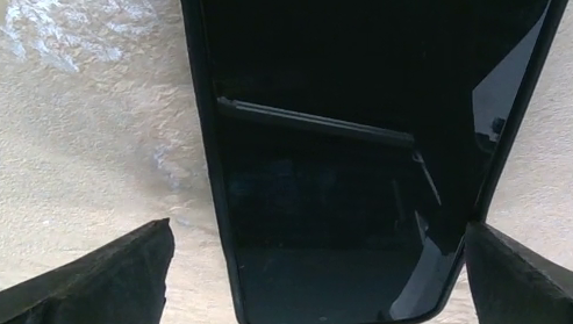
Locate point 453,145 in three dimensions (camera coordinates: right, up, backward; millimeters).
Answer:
(43, 4, -124)

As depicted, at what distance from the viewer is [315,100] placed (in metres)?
0.12

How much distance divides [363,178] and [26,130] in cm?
9.2

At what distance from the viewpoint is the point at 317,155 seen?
0.415 feet

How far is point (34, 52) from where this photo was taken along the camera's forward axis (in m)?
0.12

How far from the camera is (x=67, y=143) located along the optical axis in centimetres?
14.6

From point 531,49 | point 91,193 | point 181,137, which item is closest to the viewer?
point 531,49

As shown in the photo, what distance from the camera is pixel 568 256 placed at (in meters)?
0.17

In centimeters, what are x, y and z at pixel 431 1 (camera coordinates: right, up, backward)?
(2.9, 3.2, -9.6)

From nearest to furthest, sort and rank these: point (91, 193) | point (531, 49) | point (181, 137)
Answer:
point (531, 49) < point (181, 137) < point (91, 193)

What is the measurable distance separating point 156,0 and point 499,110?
0.272ft

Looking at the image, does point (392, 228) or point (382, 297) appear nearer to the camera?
point (392, 228)

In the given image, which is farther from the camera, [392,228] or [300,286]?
[300,286]

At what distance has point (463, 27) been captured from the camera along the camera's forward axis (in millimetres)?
100

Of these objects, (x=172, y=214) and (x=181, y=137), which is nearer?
(x=181, y=137)

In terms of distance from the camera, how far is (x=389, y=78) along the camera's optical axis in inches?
4.33

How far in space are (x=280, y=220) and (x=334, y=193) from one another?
0.061ft

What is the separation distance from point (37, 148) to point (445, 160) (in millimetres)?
113

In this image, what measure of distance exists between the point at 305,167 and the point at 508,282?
5.6 centimetres

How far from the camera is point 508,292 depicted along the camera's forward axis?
106 mm

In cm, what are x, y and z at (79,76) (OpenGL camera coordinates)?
(-5.0, 2.1, -12.9)

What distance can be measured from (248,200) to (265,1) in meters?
0.06

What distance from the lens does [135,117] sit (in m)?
0.14
